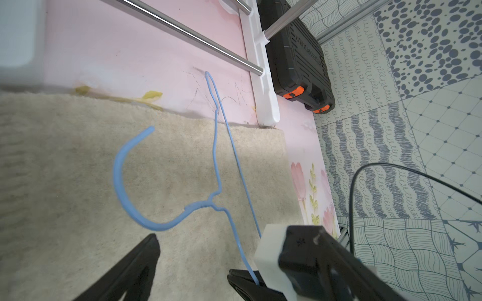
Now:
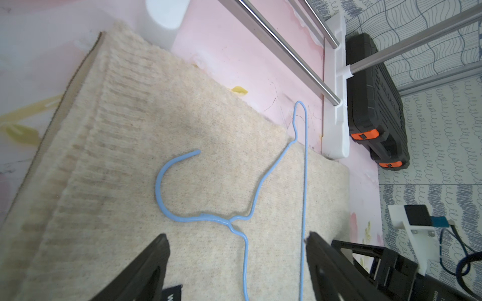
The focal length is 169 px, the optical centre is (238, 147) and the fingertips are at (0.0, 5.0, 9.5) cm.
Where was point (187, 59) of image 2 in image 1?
[71, 85]
